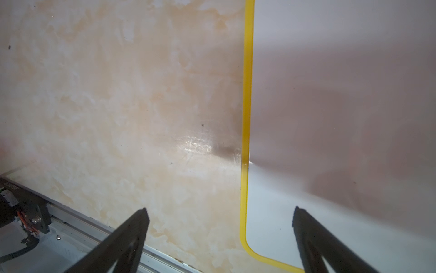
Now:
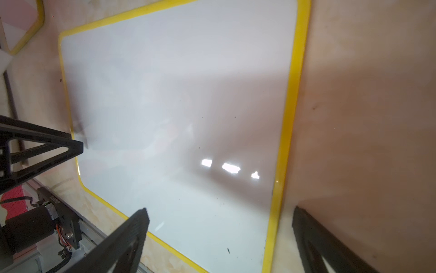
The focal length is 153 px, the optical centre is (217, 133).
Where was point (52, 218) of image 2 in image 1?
[11, 204]
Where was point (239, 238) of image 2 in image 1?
[215, 196]
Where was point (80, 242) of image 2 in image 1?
[49, 226]
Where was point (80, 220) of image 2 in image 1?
[48, 204]
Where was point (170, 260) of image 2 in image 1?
[153, 225]
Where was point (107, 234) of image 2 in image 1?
[83, 213]
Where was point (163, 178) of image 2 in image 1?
[145, 153]
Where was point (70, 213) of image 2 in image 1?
[34, 198]
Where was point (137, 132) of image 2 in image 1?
[116, 108]
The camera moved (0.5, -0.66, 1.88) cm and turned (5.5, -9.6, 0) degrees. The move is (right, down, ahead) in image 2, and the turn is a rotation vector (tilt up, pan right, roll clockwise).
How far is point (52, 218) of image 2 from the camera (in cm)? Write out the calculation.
Match in image 1: (11, 204)
Lens distortion: small, but non-square pixels can throw off triangulation
Estimated depth: about 30.3 cm
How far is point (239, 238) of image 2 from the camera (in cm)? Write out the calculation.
Match in image 1: (215, 196)
Lens distortion: small, but non-square pixels can throw off triangulation
Estimated depth: about 12.0 cm
